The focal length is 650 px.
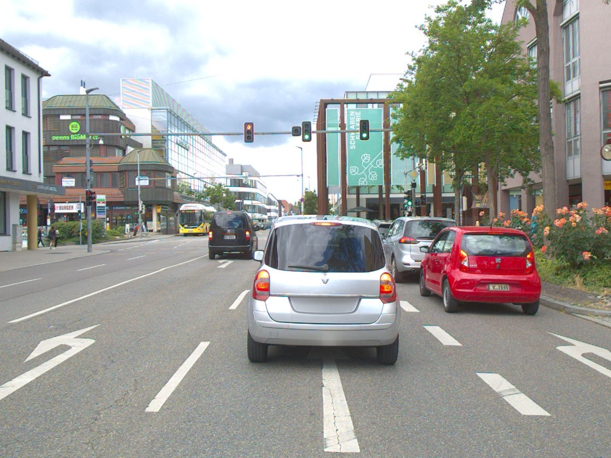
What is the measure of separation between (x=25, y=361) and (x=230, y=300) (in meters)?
5.61

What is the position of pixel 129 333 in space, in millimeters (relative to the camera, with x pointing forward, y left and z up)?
(8861, 2360, -1340)

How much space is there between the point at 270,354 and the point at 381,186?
212ft

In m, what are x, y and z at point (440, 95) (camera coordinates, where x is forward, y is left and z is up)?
(23.04, -4.82, 4.55)

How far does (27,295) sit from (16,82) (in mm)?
27286

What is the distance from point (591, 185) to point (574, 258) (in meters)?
16.5

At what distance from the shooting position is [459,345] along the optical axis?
8200 millimetres

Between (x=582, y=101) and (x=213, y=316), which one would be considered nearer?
(x=213, y=316)

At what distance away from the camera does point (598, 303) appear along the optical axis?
1136 cm

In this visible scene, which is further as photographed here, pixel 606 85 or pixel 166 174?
pixel 166 174

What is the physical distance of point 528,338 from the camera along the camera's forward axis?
8670mm

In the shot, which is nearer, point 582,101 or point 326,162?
point 582,101

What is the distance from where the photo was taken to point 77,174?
7340 centimetres

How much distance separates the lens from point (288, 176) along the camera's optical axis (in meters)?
65.2

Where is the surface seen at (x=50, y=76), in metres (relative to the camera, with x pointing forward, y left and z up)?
(40.97, 15.86, 9.08)

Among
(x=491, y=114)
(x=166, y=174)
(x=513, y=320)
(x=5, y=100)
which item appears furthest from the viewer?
(x=166, y=174)

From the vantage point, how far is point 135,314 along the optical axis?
10.5m

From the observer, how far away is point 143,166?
72.1 m

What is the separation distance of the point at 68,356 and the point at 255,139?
27.9 m

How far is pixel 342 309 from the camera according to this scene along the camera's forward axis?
6.68 metres

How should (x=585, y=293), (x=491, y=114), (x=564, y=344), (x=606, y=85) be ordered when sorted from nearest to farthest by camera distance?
(x=564, y=344)
(x=585, y=293)
(x=491, y=114)
(x=606, y=85)

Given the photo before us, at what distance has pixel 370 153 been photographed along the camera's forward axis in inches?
2551

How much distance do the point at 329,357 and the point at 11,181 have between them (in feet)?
104
